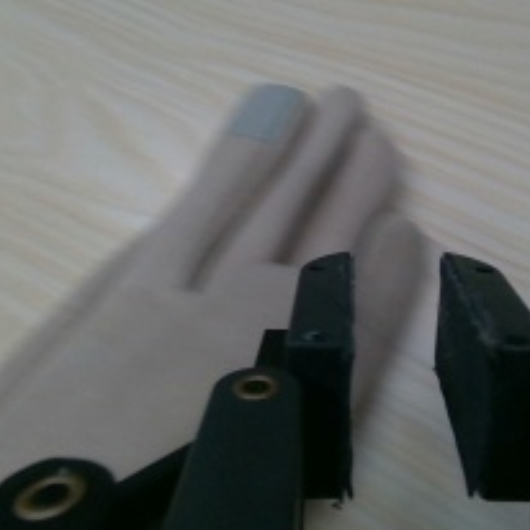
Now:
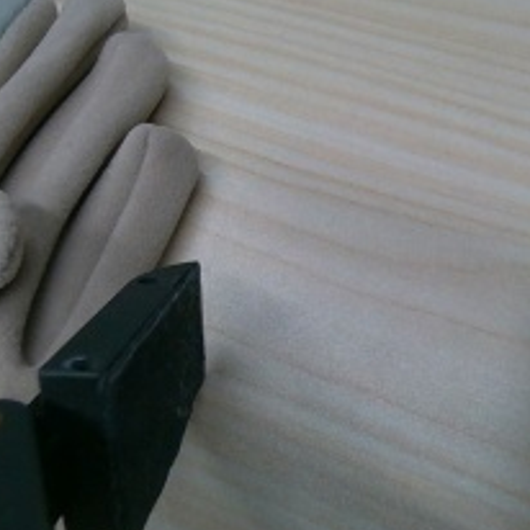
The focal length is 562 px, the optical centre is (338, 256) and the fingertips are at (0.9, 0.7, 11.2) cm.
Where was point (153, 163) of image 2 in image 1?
[392, 245]
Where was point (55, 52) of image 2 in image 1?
[318, 145]
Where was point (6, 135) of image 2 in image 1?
[287, 218]
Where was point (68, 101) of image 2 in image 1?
[330, 190]
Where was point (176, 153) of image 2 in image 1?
[407, 236]
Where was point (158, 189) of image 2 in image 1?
[395, 267]
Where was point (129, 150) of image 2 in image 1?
[376, 233]
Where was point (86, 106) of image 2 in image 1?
[344, 194]
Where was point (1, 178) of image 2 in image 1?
[286, 257]
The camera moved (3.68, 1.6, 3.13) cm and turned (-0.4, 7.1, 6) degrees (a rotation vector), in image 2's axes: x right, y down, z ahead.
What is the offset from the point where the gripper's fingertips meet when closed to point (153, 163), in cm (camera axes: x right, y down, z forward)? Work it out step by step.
Same point in image 1: (392, 245)
Lens distortion: small
Without the rotation = (392, 245) rotated by (0.4, -7.1, -6) degrees = (321, 239)
Disparity in x = 321 − 153 = 168 px
Pixels from centre = 321 − 338 = -17 px
Depth = (focal length × move right − pixels from centre × move ahead) ÷ disparity = (562 × 3.68 − (-17) × 3.13) ÷ 168 = (2068.16 − (-53.21)) ÷ 168 = 2121.37 ÷ 168 = 12.6 cm
Right of the camera = (x − centre x) × depth ÷ focal length = (153 − 338) × 12.6 ÷ 562 = -4.1 cm
Down from the camera = (y − centre y) × depth ÷ focal length = (163 − 256) × 12.6 ÷ 562 = -2.1 cm
Offset = (right, down, depth) − fingertips = (-4.1, -2.1, 12.6) − (0.9, 0.7, 11.2) = (-5.0, -2.8, 1.4) cm
Would closing now pinch that exact spot? no
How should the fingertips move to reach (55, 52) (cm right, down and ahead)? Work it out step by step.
Same point in image 1: (318, 145)
Lens distortion: small
Without the rotation = (318, 145) rotated by (0.4, -7.1, -6) degrees = (236, 146)
Disparity in x = 236 − 55 = 181 px
Pixels from centre = 236 − 338 = -102 px
Depth = (focal length × move right − pixels from centre × move ahead) ÷ disparity = (562 × 3.68 − (-102) × 3.13) ÷ 181 = (2068.16 − (-319.26)) ÷ 181 = 2387.42 ÷ 181 = 13.2 cm
Right of the camera = (x − centre x) × depth ÷ focal length = (55 − 338) × 13.2 ÷ 562 = -6.6 cm
Down from the camera = (y − centre y) × depth ÷ focal length = (52 − 256) × 13.2 ÷ 562 = -4.8 cm
Offset = (right, down, depth) − fingertips = (-6.6, -4.8, 13.2) − (0.9, 0.7, 11.2) = (-7.5, -5.5, 2.0) cm
Would closing now pinch that exact spot? no
